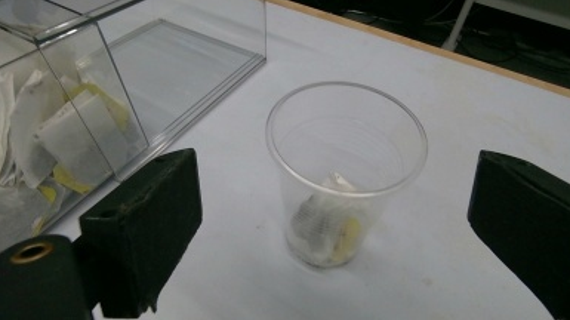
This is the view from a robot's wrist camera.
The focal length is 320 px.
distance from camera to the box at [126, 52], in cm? The depth is 19 centimeters.
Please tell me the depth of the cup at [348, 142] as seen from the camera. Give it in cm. 18 centimeters or so.
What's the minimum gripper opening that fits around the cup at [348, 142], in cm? Somewhere near 6 centimeters.
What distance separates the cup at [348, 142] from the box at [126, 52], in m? Roughly 0.14 meters in a straight line.
